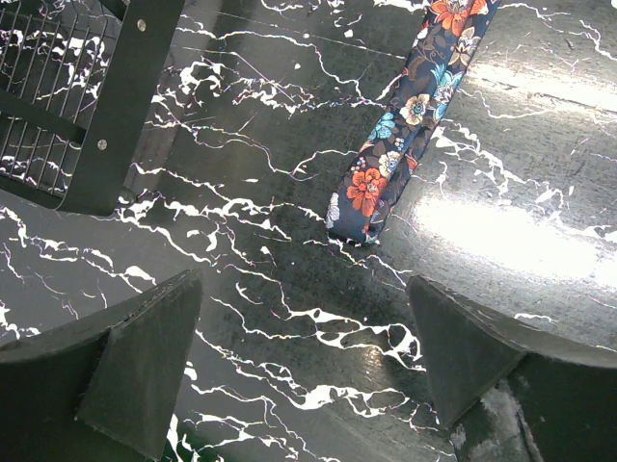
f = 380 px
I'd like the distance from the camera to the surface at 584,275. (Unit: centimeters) 25.2 cm
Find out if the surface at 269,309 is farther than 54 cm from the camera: Nope
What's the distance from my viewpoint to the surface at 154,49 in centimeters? 30.1 cm
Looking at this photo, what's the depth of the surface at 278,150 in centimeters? 31.0 cm
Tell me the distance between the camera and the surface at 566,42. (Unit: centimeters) 26.5 cm
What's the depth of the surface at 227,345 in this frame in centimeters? 30.8 cm
